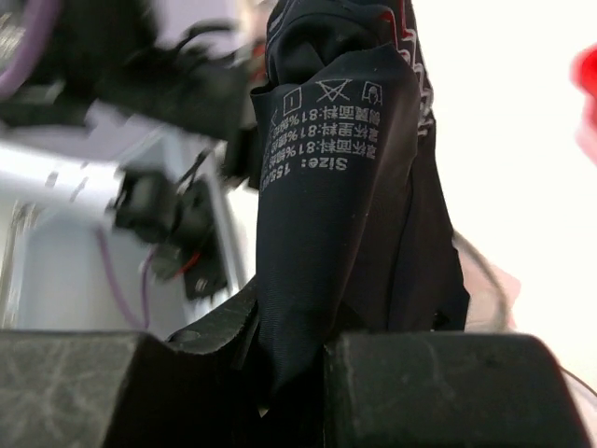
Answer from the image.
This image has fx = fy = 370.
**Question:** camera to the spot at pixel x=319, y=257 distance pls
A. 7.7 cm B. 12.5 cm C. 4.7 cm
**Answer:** A.

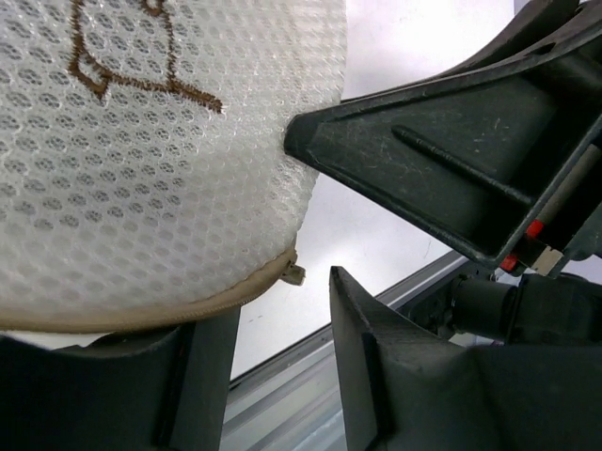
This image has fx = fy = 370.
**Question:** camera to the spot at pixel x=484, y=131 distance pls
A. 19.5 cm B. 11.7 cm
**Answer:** B.

